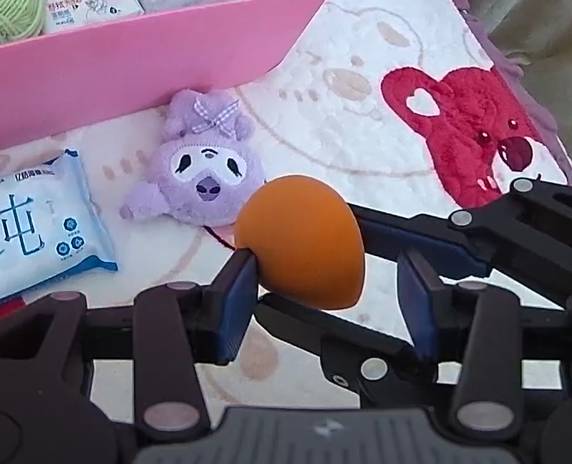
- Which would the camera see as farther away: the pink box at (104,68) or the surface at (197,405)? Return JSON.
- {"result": "pink box at (104,68)"}
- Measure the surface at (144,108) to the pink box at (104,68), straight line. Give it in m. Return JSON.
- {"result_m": 0.078}
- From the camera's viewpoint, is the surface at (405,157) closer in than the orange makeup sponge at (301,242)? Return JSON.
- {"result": false}
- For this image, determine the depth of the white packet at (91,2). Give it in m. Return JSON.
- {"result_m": 0.357}
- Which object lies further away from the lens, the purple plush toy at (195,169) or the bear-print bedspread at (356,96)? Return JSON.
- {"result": "bear-print bedspread"}
